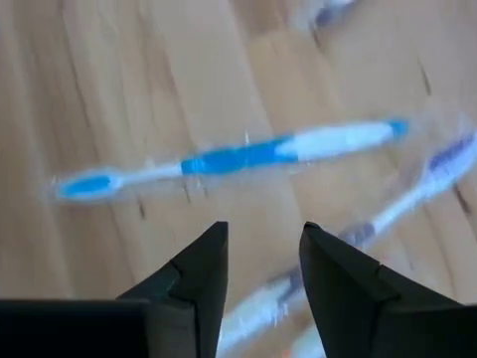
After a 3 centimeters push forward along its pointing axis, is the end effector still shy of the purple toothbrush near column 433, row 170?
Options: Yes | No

Yes

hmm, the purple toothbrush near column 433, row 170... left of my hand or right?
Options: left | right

right

